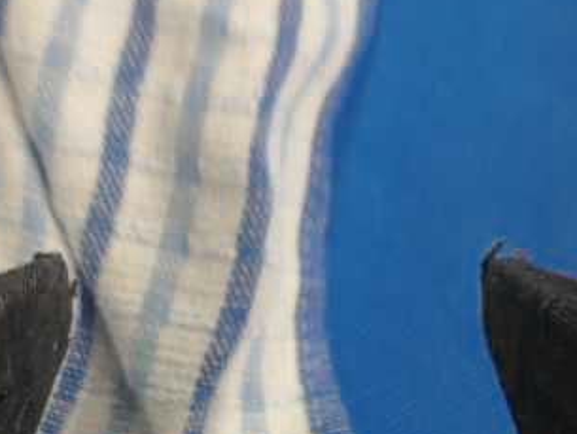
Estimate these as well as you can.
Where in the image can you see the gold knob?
not in the image
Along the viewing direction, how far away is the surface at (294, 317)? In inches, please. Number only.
9.3
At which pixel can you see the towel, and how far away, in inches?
(148, 173), 9.1 inches
